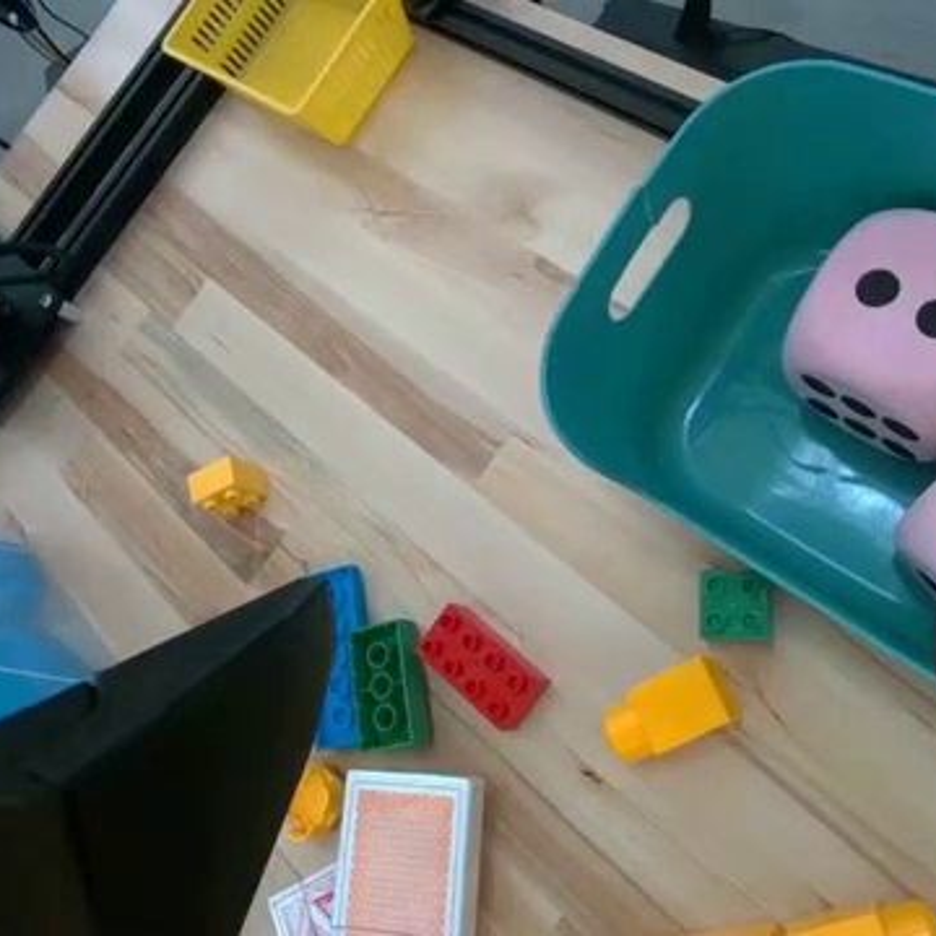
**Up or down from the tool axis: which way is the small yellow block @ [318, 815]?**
Shift down.

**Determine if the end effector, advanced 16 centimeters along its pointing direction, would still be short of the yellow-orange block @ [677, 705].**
yes

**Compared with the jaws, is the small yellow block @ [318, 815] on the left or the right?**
Left for the small yellow block @ [318, 815].

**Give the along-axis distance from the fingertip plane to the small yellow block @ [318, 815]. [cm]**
Approximately 25.1 centimeters.

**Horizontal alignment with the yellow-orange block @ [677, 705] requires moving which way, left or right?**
Hmm, right.

